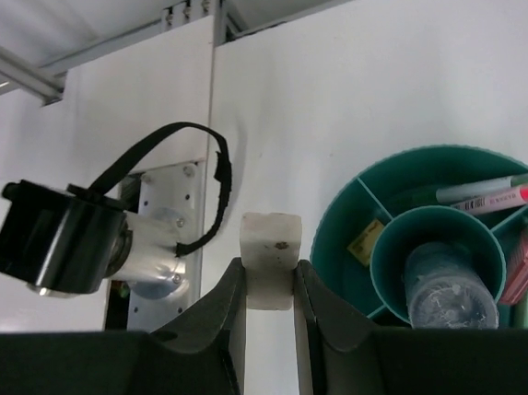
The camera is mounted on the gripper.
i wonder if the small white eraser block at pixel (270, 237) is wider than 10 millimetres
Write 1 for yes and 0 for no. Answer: 1
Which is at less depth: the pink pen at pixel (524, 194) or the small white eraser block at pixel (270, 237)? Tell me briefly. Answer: That's the small white eraser block.
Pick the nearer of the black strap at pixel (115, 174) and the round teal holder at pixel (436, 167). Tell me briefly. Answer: the round teal holder
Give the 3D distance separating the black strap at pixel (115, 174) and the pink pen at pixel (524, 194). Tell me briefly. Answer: Roughly 267 millimetres.
